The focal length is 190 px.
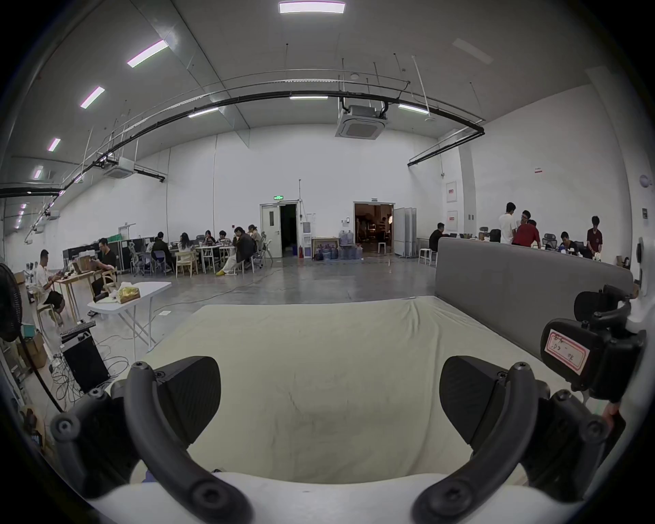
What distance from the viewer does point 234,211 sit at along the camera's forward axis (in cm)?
614.7

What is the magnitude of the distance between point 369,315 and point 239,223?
20.515ft

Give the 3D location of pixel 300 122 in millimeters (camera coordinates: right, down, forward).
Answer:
(-962, -4966, 5691)

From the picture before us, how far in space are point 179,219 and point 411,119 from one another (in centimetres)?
906.8

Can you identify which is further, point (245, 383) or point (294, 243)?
point (294, 243)

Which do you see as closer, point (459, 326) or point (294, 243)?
point (459, 326)

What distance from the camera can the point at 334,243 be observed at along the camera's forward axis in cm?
658.6

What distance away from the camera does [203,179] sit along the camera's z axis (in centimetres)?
575.3

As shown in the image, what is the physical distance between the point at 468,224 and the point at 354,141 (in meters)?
5.05

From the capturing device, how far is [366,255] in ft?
22.79

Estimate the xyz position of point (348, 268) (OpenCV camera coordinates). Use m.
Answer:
(0.520, 0.149, 4.979)

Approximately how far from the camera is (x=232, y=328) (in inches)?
42.07

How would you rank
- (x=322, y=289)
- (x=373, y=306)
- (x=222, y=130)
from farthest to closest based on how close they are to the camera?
(x=222, y=130)
(x=322, y=289)
(x=373, y=306)

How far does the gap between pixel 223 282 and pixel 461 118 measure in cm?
634.7

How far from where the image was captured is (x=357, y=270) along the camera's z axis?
15.680 ft

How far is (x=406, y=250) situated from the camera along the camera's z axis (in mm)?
6346

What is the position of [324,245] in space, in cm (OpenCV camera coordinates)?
(-12.5, -59.3, 660.0)

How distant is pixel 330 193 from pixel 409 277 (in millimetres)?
4043

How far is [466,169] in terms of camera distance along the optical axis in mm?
5273

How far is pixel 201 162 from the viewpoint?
5.62 meters

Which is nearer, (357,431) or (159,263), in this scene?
(357,431)

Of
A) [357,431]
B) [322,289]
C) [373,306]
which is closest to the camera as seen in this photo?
[357,431]

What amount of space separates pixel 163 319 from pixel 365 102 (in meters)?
6.29
